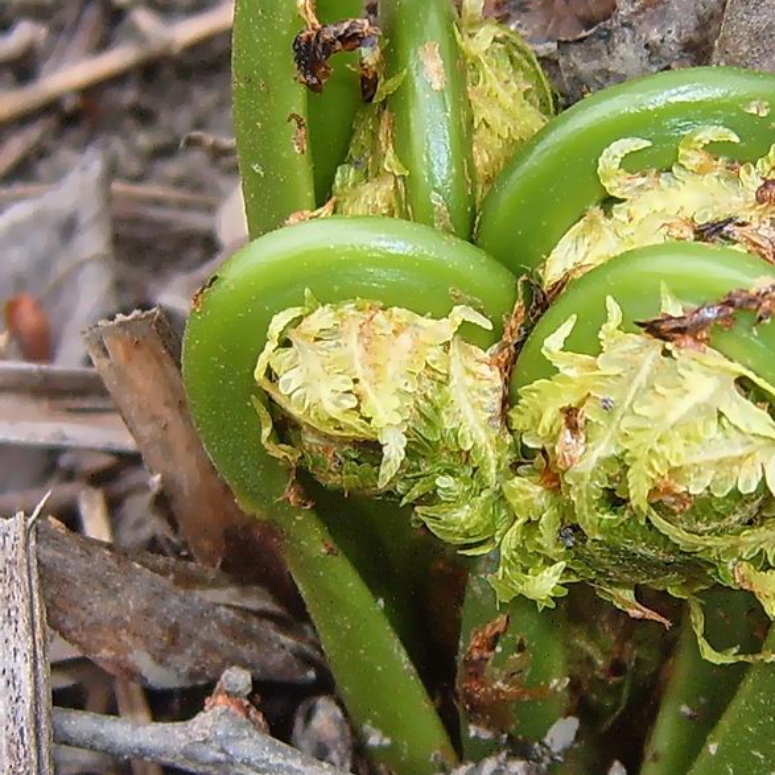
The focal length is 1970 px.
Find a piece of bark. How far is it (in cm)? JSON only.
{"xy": [165, 617], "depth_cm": 20.3}
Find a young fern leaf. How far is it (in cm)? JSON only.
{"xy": [692, 202], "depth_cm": 17.5}
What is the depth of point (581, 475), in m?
0.166
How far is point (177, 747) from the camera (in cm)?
18.2
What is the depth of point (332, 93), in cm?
18.9
